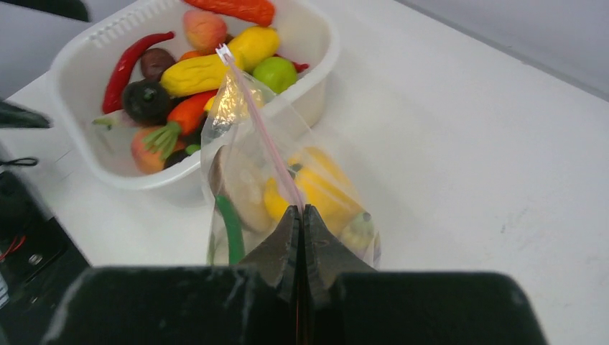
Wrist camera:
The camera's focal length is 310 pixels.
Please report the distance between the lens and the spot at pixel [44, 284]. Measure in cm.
approximately 43.1 cm
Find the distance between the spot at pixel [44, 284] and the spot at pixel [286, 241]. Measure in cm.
approximately 50.8 cm
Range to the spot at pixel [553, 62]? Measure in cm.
approximately 51.1 cm
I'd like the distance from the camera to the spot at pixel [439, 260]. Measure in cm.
approximately 40.1 cm
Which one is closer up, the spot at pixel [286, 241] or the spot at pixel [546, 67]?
the spot at pixel [286, 241]
